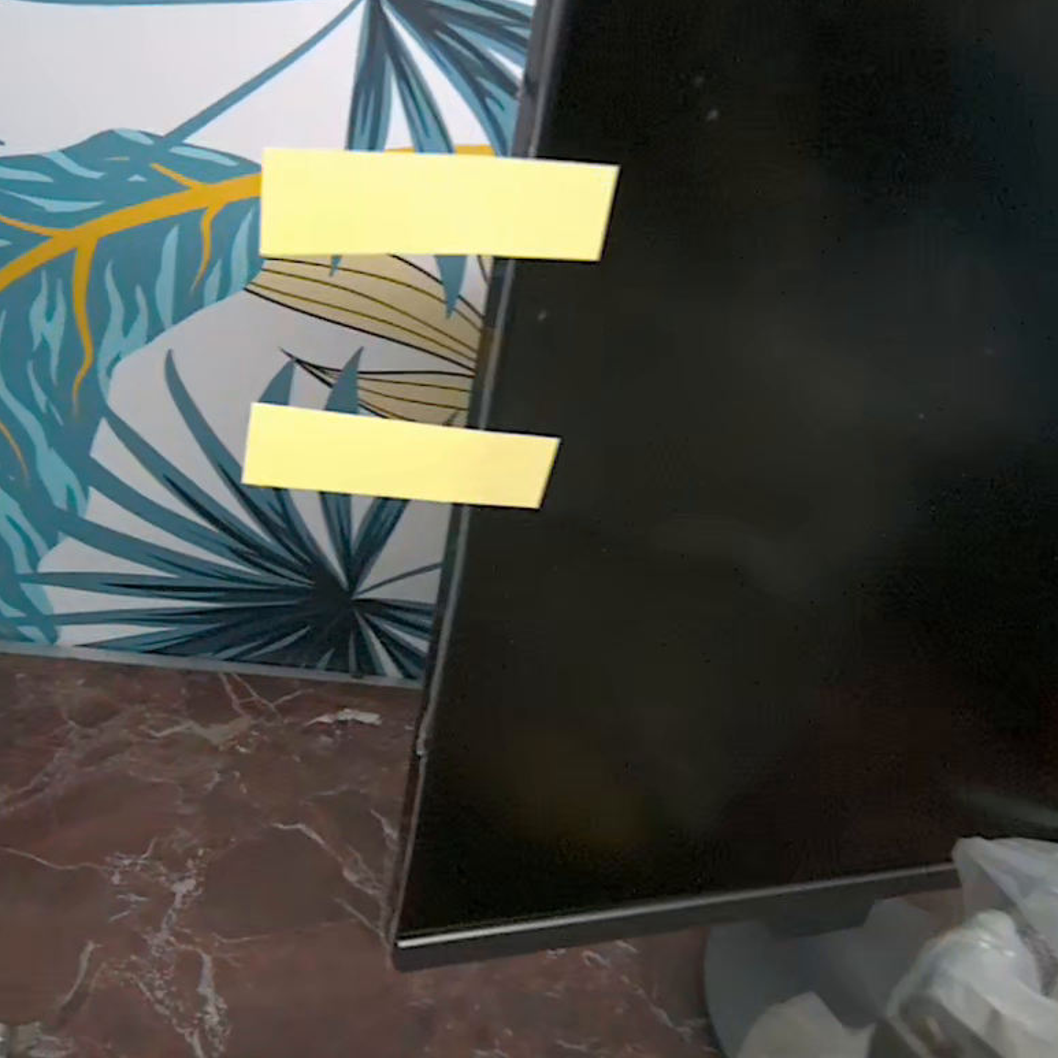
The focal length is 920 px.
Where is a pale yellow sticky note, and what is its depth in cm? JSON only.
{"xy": [412, 204], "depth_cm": 18.5}
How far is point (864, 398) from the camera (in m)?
0.24
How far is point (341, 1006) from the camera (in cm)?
49.8
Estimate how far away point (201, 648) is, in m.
0.76
